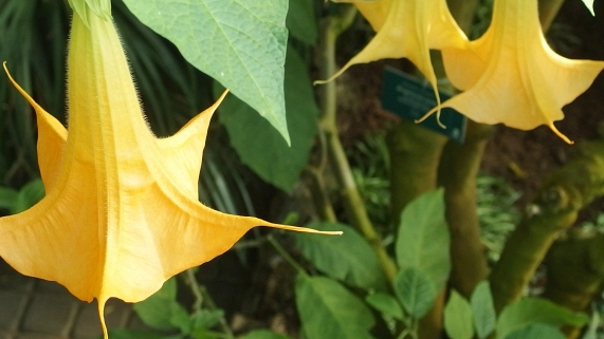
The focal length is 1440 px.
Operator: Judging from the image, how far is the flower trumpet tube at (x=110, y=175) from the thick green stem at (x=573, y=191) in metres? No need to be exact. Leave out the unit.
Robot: 0.8
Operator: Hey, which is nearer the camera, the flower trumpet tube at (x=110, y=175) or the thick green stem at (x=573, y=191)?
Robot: flower trumpet tube
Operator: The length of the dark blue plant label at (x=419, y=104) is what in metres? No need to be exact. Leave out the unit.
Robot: 0.1
